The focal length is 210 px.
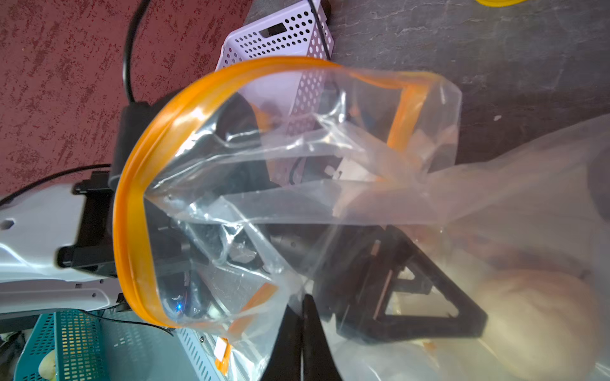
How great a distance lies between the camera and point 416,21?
340 millimetres

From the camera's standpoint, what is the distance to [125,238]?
99 mm

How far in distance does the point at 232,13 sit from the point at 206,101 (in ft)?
2.47

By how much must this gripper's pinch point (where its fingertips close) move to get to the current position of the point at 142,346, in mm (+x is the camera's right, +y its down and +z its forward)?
(-385, 308, 420)

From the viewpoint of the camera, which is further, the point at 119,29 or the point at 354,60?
the point at 119,29

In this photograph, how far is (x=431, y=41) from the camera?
12.58 inches

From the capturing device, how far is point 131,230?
100 mm

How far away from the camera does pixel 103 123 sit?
524mm

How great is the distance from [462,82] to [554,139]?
0.378 feet

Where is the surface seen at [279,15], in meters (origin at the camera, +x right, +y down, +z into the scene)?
(-0.042, -0.306, 0.408)

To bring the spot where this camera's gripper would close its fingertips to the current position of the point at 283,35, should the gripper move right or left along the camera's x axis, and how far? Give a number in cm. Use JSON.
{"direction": "left", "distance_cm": 3.9}

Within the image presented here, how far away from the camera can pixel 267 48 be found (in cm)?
49.9

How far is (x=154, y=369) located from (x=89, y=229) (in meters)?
0.51

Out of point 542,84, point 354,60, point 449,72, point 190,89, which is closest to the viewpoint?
point 190,89

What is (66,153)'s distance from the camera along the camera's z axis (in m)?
0.49

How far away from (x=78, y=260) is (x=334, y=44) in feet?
1.53

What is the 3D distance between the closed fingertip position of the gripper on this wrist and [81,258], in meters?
0.14

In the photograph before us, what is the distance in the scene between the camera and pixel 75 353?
544 mm

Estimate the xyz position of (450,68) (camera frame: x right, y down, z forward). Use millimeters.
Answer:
(207, -153, 296)

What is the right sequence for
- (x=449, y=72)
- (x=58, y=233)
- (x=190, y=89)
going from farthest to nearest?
(x=449, y=72), (x=58, y=233), (x=190, y=89)

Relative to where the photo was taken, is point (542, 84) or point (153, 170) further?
point (542, 84)

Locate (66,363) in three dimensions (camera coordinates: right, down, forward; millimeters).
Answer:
(-565, 397, 514)

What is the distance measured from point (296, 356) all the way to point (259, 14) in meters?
0.74

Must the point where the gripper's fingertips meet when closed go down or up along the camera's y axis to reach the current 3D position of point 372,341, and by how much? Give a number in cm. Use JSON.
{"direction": "down", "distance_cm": 3.0}

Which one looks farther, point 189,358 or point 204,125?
point 189,358

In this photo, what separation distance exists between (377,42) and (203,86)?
38.1 cm

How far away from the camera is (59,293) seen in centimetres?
28.0
